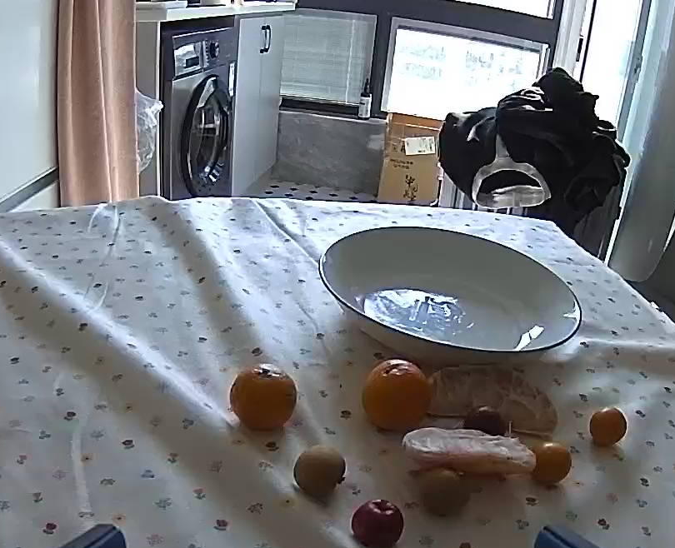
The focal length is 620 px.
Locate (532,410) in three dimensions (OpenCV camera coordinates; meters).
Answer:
(0.129, 0.087, 0.387)

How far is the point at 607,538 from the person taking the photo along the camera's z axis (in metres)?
0.305

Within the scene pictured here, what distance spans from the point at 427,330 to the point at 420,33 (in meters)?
2.779

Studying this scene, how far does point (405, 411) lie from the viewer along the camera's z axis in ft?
1.195

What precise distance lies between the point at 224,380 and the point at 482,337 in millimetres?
206

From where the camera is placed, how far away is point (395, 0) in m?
2.838

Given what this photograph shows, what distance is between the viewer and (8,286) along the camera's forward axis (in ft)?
1.575

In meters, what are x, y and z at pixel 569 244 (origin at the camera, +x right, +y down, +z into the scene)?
(0.282, -0.043, 0.723)

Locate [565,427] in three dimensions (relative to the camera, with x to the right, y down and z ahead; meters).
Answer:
(0.156, 0.101, 0.394)

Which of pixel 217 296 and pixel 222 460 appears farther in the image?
pixel 217 296

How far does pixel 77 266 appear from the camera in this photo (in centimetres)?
53.6

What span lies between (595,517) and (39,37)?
1.306 metres

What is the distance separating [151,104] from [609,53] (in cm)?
153.4

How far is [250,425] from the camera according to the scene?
357 mm

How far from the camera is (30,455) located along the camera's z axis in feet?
1.038

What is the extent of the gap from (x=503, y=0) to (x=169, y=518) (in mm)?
2981

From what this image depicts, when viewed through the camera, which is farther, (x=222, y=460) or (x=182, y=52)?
(x=182, y=52)

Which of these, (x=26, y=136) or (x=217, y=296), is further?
(x=26, y=136)

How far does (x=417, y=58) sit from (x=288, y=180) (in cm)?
90.9

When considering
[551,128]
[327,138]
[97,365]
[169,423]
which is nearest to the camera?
[169,423]

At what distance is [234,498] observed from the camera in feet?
1.016

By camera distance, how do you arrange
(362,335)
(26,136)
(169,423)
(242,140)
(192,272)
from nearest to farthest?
(169,423)
(362,335)
(192,272)
(26,136)
(242,140)

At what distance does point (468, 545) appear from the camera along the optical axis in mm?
296
